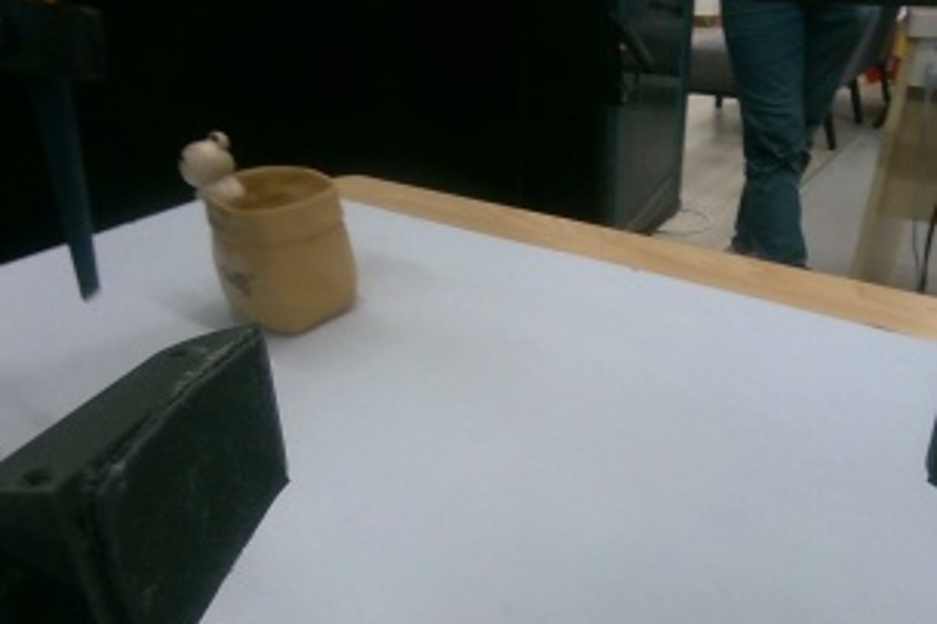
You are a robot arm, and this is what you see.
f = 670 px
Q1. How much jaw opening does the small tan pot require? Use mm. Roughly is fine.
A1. Probably around 76 mm.

